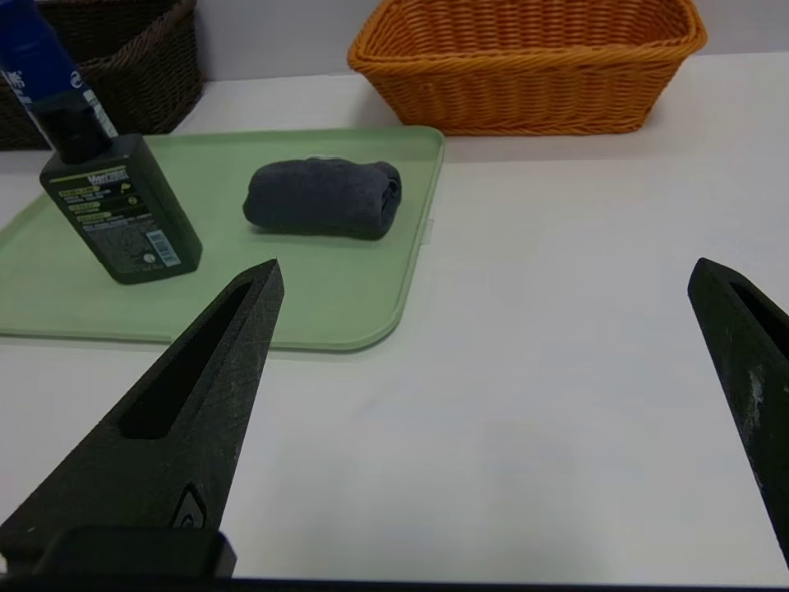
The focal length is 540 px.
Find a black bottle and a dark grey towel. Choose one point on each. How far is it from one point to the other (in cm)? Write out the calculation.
Black bottle: pixel (103, 179), depth ≈ 34.3 cm
Dark grey towel: pixel (315, 196), depth ≈ 39.2 cm
Offset in the image plane ≈ 12.7 cm
Depth offset = 39.2 - 34.3 = 4.9 cm
Straight-line distance = √(offset in the image plane² + depth offset²) = √(12.7² + 4.9²) = 13.6 cm
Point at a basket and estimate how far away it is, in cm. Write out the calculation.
Position in the image: (483, 67)
Opposite edges: (352, 67), (677, 67)
Apparent span = 677 - 352 = 325 px
Physical span ≈ 26.0 cm
Depth = focal length × physical span / apparent span = 540 × 26.0 / 325 = 43.2 cm
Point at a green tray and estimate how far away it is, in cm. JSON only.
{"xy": [29, 289], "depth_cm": 41.7}
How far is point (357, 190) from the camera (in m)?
0.385
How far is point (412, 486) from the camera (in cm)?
27.1
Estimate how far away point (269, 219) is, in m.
0.411
